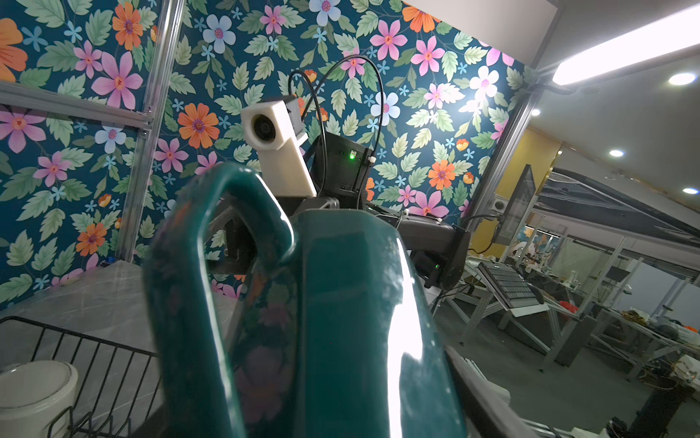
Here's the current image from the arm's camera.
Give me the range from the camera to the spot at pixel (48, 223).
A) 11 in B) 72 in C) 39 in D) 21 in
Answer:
D
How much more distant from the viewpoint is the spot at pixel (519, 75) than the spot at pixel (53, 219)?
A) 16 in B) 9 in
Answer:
B
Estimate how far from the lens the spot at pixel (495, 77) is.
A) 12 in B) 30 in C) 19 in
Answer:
B
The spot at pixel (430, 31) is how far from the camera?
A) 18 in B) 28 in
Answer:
B
